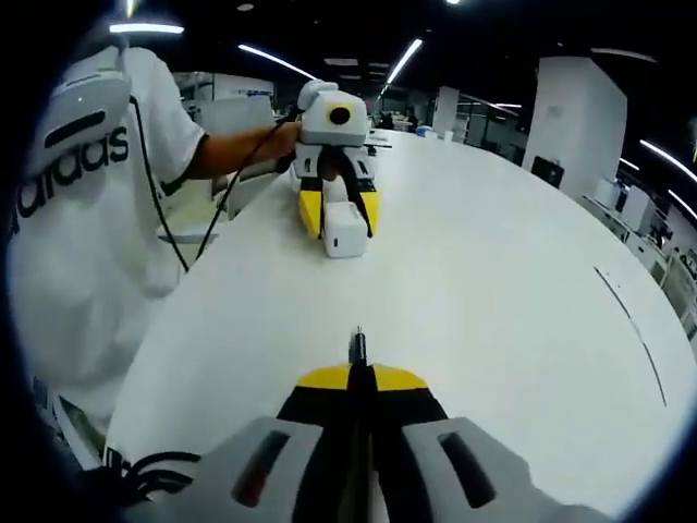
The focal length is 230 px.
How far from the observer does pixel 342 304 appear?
0.169 metres

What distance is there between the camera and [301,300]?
169mm

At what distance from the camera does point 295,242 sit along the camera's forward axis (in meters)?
0.230

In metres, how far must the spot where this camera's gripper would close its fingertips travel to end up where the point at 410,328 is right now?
0.039

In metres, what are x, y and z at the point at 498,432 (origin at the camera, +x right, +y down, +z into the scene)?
(0.082, 0.099, 0.092)

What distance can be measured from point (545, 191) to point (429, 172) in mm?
649

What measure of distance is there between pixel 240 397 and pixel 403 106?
710.5 cm

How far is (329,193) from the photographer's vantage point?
0.333m

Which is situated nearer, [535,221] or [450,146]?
[535,221]

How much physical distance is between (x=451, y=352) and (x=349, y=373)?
0.080m

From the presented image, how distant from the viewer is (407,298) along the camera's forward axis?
180 millimetres

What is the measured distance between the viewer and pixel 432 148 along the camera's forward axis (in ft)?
3.131

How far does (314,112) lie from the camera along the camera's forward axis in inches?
7.83

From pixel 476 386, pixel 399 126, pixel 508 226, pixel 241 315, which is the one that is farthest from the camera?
pixel 399 126

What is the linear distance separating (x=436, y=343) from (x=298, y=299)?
10.5 centimetres

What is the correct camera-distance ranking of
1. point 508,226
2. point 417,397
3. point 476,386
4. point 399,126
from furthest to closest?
point 399,126 > point 508,226 > point 476,386 > point 417,397

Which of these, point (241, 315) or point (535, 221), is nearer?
point (241, 315)

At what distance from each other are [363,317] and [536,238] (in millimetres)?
337

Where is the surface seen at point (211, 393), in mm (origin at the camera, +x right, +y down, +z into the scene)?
(-89, 76, 100)

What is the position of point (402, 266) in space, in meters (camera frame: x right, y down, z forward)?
(0.039, 0.000, 0.212)

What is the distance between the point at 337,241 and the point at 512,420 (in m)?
0.197

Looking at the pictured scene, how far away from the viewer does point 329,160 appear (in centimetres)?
25.5

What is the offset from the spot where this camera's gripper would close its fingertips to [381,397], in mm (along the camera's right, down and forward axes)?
(-3, -3, -46)

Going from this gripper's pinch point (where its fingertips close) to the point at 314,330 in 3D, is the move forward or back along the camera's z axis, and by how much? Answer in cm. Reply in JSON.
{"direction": "forward", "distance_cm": 2.1}

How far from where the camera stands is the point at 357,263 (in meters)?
0.210

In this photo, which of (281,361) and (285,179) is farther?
(285,179)

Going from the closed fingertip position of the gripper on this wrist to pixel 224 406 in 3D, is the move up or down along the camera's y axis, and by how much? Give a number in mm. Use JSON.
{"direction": "down", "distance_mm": 25}
